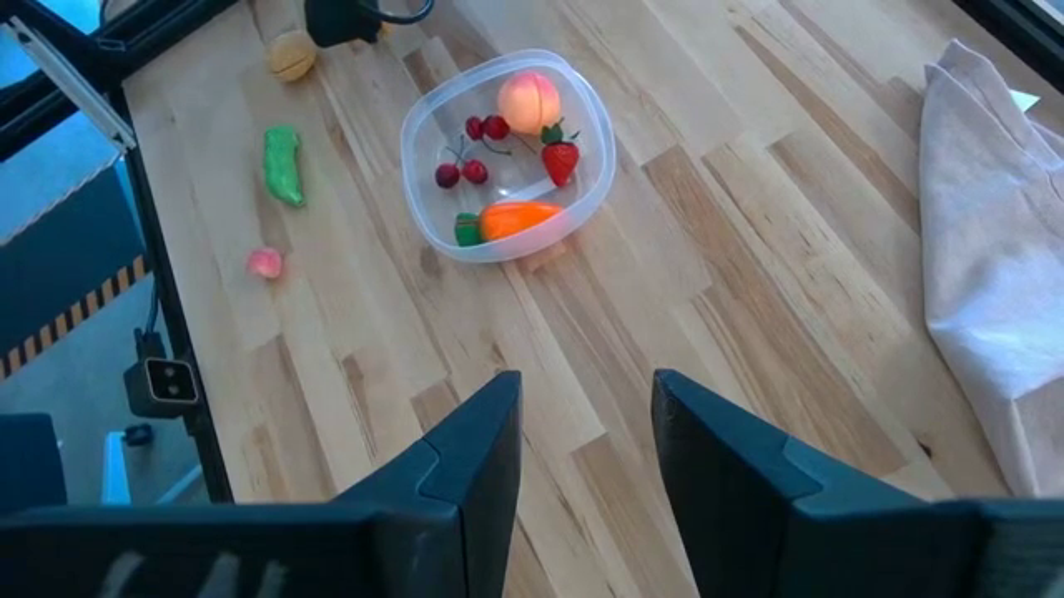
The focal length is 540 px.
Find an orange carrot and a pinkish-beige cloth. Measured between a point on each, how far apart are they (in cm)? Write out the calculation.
Orange carrot: at (519, 216), depth: about 44.1 cm
Pinkish-beige cloth: at (995, 249), depth: about 36.6 cm
Offset across the image: about 33.0 cm
Depth offset = 44.1 - 36.6 = 7.5 cm
Straight-line distance = sqrt(offset across the image^2 + depth offset^2) = sqrt(33.0^2 + 7.5^2) = 33.8 cm
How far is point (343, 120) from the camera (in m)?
0.557
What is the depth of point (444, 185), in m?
0.487
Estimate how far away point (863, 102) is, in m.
0.431
